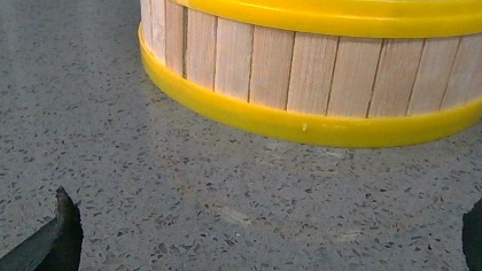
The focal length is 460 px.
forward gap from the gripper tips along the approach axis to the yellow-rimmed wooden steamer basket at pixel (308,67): 104 mm
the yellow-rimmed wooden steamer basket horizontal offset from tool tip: 26 mm right
